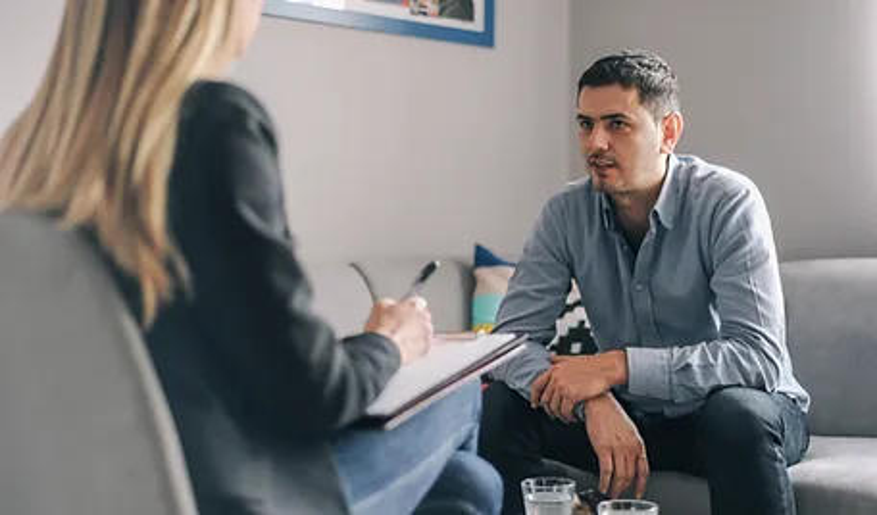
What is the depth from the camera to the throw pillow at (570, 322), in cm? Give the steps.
Edge pixels: (573, 280), (593, 353)
Actual size parallel to the image plane ≈ 15.2 cm
Size in the image = √((593 - 573)² + (353 - 280)²) = 76 px
Focal length ≈ 1190 px
Distance from the camera = focal length · actual size / size in the image = 1190 · 15.2 / 76 = 238.0 cm
